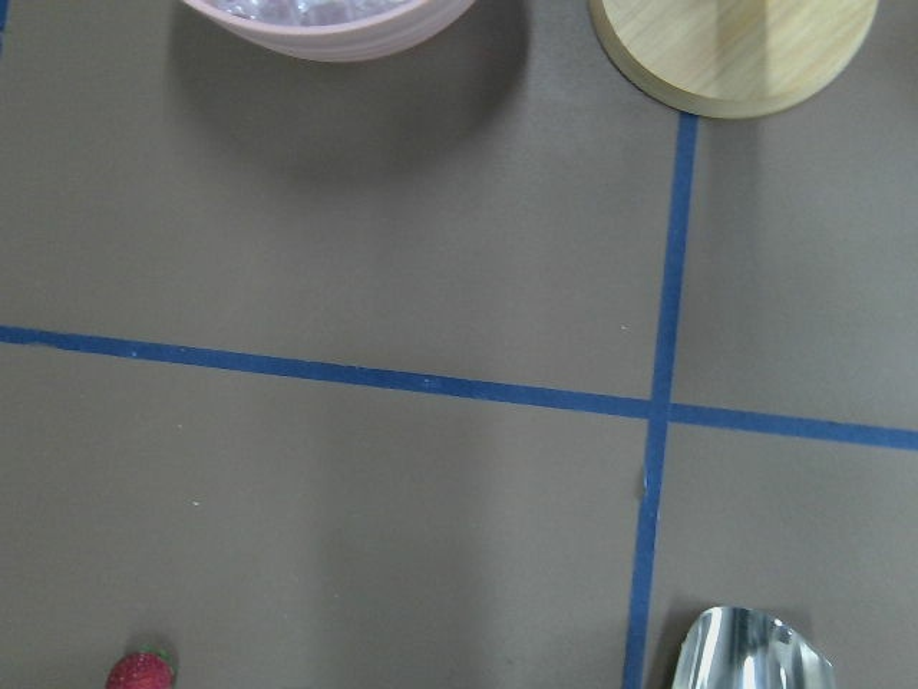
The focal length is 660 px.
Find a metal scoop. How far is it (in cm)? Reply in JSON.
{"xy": [737, 646], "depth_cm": 32.2}
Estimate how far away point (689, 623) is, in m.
0.337
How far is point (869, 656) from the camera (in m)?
0.329
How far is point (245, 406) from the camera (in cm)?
36.1
